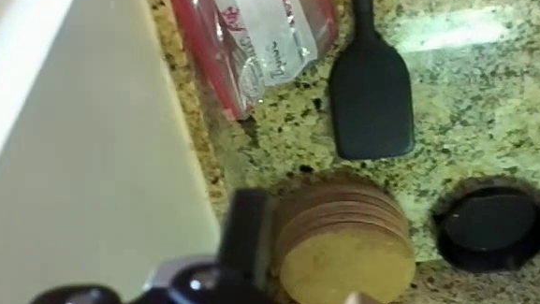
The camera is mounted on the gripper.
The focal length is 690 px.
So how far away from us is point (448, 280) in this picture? Somewhere near 97.4 cm.
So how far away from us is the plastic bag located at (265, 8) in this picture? Somewhere near 64.9 cm.
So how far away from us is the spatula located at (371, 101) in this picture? Somewhere near 78.4 cm.
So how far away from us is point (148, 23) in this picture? Somewhere near 62.5 cm.
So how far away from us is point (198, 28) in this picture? Somewhere near 64.6 cm.
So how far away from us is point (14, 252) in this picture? Somewhere near 35.4 cm.
